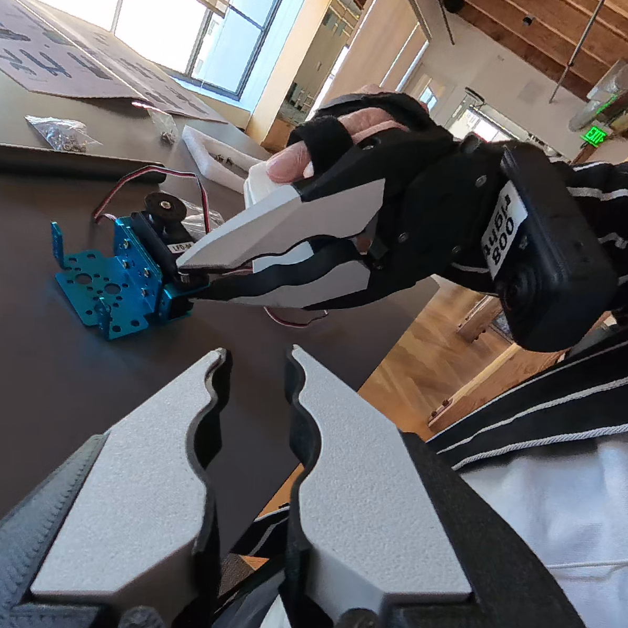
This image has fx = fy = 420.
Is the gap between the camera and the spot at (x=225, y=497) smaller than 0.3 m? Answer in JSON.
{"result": true}
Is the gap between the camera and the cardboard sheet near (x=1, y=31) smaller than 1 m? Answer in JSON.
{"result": true}
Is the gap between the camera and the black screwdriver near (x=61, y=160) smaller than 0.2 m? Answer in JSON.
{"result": false}
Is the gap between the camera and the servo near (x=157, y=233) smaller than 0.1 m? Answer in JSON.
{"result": false}
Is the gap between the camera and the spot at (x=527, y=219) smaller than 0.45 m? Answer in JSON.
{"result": true}
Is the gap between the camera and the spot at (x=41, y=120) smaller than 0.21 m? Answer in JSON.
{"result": false}
